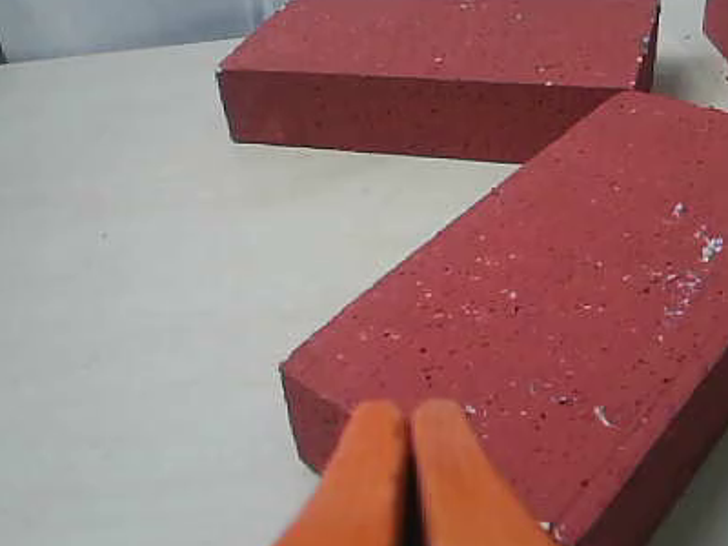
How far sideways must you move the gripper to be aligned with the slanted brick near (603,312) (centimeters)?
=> 6.8 centimeters right to line up with the slanted brick near (603,312).
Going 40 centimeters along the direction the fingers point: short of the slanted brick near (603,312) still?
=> No
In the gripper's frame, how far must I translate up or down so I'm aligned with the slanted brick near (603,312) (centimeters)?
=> In the gripper frame, the vertical correction needed to align with the slanted brick near (603,312) is 6.2 centimeters down.
